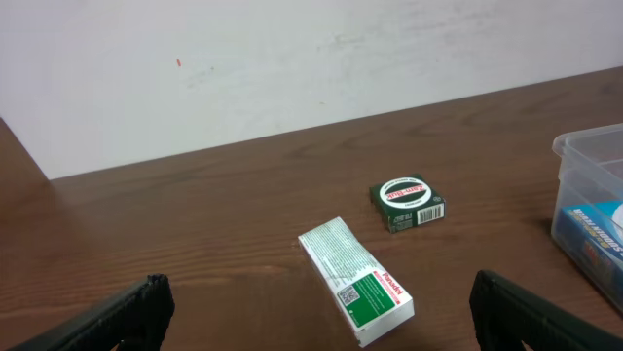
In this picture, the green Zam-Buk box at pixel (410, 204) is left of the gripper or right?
right
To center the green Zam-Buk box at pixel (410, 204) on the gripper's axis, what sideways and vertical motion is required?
right: 0.103 m, then down: 0.102 m
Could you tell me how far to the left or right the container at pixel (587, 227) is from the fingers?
right: 0.217 m
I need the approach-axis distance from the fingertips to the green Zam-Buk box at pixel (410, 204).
0.217 m
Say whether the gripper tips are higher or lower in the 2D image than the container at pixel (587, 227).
lower
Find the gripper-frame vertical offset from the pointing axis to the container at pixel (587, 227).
down: 0.073 m
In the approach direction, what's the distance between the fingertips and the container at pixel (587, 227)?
0.134 m
